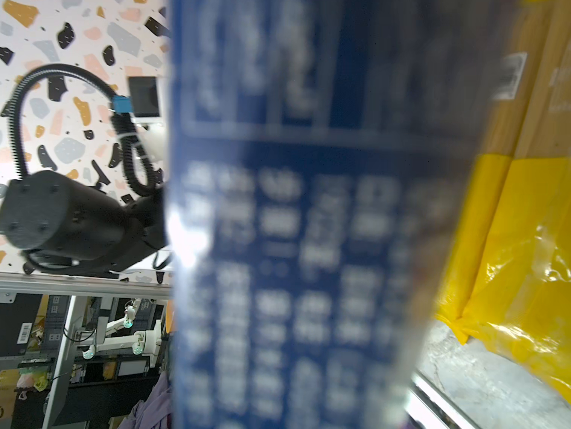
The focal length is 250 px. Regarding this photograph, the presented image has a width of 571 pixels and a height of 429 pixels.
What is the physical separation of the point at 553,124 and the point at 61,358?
3.454 feet

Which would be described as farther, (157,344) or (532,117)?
(157,344)

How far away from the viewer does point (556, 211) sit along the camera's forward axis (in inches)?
7.63

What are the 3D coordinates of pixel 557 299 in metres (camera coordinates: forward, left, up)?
(0.184, -0.179, -0.053)

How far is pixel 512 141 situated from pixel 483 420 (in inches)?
8.77

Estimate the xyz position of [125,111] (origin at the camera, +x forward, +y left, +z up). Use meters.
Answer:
(0.214, 0.142, 0.085)

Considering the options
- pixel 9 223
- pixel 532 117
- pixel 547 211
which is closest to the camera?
pixel 9 223

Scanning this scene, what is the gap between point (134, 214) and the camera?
9.29 inches

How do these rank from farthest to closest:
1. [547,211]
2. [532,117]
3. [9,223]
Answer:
[532,117]
[547,211]
[9,223]

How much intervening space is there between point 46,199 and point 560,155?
1.231 ft

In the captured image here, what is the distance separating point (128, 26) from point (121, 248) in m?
0.57

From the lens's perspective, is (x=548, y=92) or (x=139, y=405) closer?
(x=548, y=92)

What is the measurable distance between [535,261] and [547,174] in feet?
0.20

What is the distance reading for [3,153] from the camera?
49.9 cm

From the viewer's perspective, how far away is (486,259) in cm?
23.0

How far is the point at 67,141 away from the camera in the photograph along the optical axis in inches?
21.51

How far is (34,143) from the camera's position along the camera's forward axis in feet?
1.71

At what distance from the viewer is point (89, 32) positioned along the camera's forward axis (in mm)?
516

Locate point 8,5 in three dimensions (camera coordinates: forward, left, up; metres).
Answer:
(0.450, 0.542, 0.381)

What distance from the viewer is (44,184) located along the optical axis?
0.17 m

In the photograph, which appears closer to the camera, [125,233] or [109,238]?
[109,238]

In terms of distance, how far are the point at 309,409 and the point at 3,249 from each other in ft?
2.68

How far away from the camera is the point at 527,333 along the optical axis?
190 millimetres
